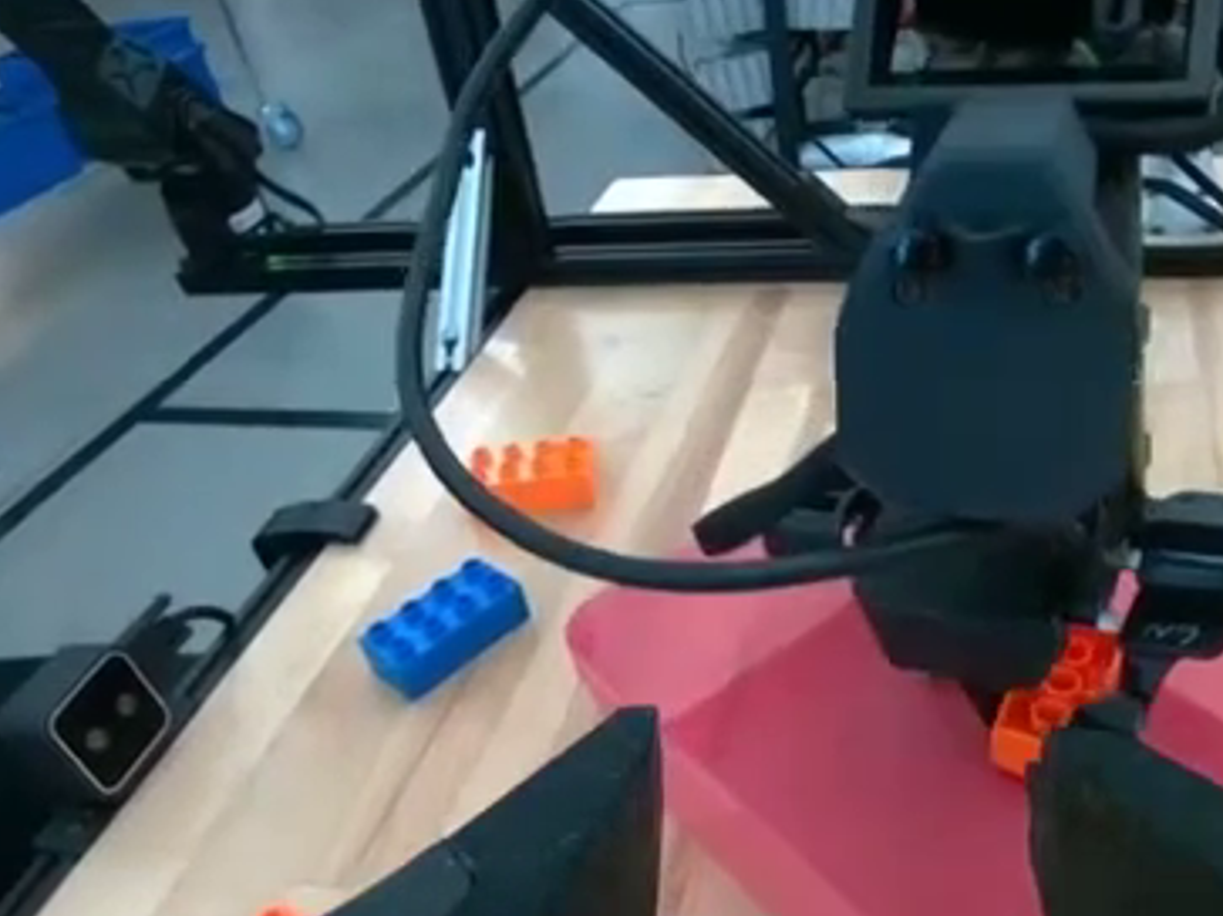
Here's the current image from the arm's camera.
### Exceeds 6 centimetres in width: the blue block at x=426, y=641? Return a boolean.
false

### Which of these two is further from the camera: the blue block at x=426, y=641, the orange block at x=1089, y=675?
The blue block lies farther out.

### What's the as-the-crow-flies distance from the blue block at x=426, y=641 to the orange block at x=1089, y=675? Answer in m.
About 0.262 metres apart.

